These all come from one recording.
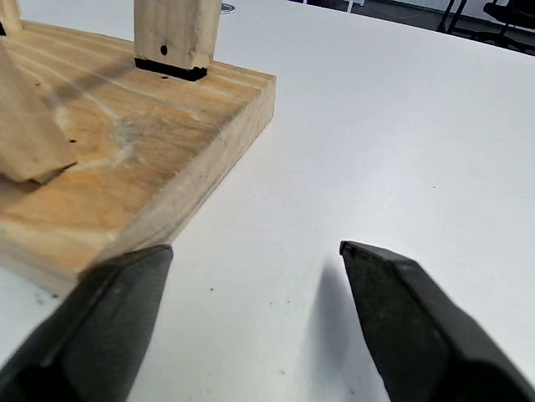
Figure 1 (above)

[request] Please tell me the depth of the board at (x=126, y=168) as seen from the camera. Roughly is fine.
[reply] 10cm
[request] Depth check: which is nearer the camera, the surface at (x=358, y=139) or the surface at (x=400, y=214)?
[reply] the surface at (x=400, y=214)
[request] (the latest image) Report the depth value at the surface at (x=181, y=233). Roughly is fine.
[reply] 12cm
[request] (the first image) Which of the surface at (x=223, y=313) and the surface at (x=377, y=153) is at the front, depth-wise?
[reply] the surface at (x=223, y=313)
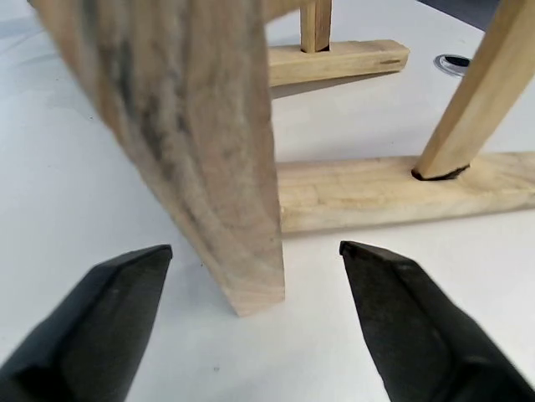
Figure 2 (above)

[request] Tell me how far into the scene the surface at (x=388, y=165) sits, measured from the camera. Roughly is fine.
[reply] 17cm
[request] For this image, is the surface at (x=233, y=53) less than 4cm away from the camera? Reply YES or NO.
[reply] NO
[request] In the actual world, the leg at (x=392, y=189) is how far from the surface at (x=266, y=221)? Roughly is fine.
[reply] 10cm
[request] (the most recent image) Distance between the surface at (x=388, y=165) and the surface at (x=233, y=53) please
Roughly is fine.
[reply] 14cm
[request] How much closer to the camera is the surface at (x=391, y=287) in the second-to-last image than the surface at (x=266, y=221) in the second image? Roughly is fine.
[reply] 2cm
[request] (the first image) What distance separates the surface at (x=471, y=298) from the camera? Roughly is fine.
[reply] 11cm
